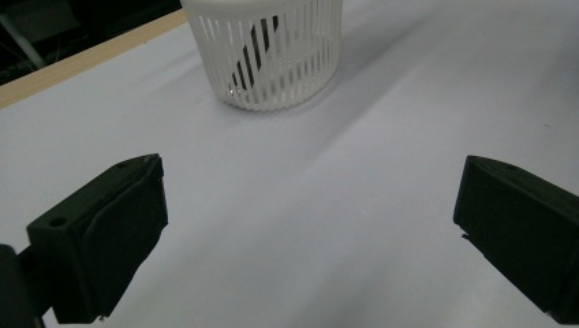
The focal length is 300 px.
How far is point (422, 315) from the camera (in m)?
0.140
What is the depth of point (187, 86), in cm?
27.9
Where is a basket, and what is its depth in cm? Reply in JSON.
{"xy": [266, 55], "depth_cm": 20.3}
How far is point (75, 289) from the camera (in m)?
0.057
